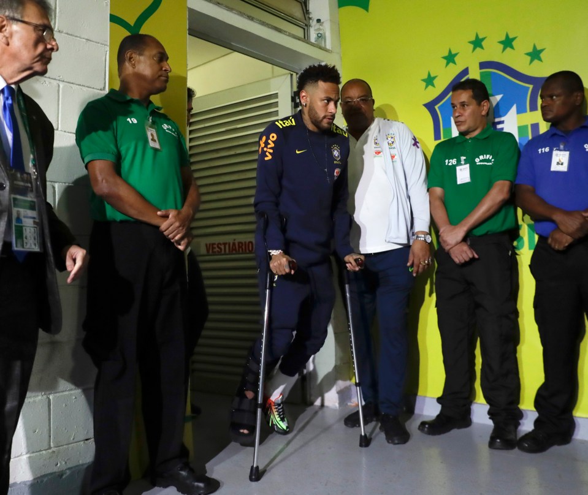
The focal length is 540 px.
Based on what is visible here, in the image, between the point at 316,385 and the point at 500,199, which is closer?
the point at 500,199

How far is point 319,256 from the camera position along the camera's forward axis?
2766mm

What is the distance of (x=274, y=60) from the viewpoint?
3.79 meters

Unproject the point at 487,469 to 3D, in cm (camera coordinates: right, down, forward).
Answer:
(87, 100, 243)

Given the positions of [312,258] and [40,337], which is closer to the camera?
[40,337]

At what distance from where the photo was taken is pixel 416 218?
3.15 metres

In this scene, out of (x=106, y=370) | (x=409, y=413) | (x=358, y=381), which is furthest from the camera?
(x=409, y=413)

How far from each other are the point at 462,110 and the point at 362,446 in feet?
6.24

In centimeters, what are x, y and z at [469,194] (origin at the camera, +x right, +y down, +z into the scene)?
(97, -29, 299)

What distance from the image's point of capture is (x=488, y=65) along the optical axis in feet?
10.6

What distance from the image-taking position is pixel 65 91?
2.25 m

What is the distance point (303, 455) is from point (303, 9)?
3036 millimetres

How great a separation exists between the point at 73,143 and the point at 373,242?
168 cm

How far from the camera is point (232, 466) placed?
2.55 metres

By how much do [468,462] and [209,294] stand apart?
2.45m

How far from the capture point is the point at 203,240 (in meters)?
4.45

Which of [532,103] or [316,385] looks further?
[316,385]

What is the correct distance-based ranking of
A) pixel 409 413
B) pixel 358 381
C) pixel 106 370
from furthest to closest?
1. pixel 409 413
2. pixel 358 381
3. pixel 106 370

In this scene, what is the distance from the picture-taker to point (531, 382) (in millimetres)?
3043

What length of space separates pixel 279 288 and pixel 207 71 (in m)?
3.07

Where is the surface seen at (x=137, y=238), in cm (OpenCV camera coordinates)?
(-61, -4, 211)

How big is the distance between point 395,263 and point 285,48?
1.63 meters

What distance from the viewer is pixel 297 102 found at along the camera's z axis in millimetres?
3848
